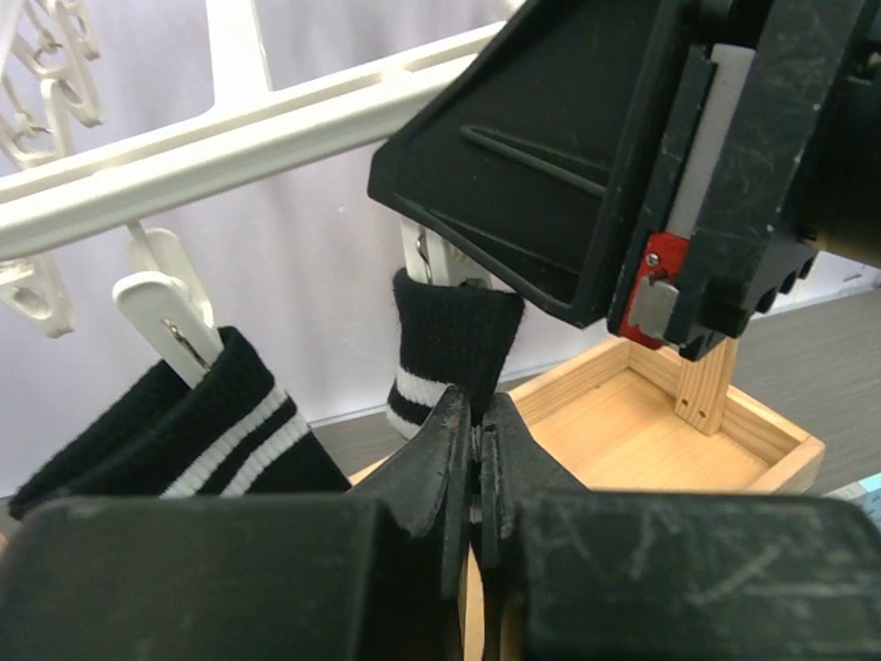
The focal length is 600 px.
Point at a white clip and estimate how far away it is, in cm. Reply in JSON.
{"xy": [161, 302], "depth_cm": 15.6}
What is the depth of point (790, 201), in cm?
8.0
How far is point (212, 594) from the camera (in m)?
0.031
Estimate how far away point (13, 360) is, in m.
0.546
